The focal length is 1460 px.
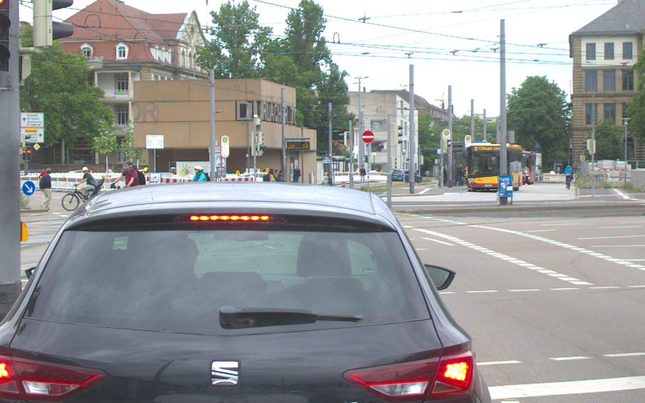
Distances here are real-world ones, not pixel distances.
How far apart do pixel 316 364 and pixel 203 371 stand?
0.33 m

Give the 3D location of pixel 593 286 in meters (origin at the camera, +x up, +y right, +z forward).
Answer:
(-1.18, 3.80, 20.46)

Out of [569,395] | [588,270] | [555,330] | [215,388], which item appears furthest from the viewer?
[588,270]

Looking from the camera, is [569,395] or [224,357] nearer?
[224,357]

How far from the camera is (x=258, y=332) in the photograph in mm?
4251

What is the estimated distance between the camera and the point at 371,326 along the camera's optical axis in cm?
427

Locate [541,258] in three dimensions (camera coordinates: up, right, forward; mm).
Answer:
(-1000, 3896, 25949)

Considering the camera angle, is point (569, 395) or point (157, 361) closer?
point (157, 361)

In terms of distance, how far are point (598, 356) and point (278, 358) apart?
28.2 ft

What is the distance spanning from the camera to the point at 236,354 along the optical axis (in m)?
4.22

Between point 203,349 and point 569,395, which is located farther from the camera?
point 569,395

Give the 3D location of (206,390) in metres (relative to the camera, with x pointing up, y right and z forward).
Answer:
(-0.54, -0.33, 4.20)

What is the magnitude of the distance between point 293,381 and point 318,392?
9 cm

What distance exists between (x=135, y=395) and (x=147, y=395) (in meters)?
0.03

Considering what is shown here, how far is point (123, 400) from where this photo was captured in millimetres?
4198

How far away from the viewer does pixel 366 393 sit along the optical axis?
167 inches

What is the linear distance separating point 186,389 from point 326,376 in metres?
0.41

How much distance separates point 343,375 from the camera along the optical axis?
422cm

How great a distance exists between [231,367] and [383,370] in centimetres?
44

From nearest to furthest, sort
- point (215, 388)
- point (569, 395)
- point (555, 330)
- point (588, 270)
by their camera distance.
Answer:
1. point (215, 388)
2. point (569, 395)
3. point (555, 330)
4. point (588, 270)

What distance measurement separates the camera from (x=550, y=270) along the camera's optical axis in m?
23.0

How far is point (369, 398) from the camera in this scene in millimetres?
4314

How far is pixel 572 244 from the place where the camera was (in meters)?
29.6
